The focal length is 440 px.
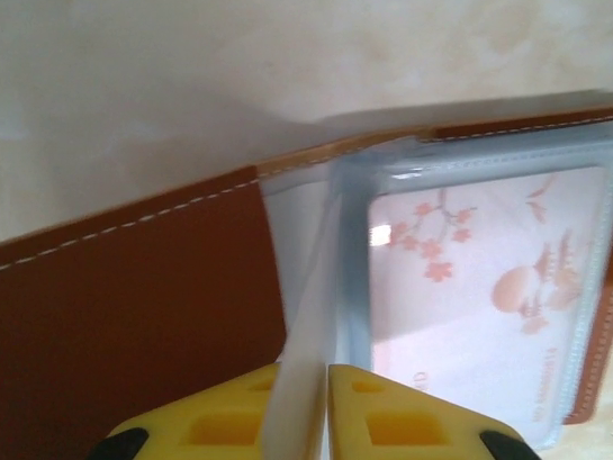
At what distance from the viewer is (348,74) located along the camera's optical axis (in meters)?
0.092

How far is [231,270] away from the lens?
93 millimetres

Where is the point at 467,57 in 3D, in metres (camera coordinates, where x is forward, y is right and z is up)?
(0.094, 0.035, 0.037)

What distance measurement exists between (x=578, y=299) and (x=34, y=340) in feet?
0.411

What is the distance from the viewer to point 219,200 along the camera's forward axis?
90mm

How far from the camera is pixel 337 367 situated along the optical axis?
87 mm

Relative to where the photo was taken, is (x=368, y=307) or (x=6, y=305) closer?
(x=6, y=305)

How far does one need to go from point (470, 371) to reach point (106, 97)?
0.108m

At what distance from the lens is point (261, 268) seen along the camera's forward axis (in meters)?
0.095

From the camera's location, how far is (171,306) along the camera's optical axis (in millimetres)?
91

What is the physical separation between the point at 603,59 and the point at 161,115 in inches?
3.90

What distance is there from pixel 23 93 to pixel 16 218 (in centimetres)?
2.7

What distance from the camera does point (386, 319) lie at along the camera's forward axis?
10.5 centimetres

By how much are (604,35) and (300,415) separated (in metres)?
0.103

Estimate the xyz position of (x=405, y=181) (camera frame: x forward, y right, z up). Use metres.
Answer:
(0.092, 0.021, 0.010)

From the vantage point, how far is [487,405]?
0.123m

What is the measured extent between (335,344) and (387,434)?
0.111 feet

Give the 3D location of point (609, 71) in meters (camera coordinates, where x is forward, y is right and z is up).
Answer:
(0.100, 0.070, 0.037)

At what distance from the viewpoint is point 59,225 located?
9.2 centimetres
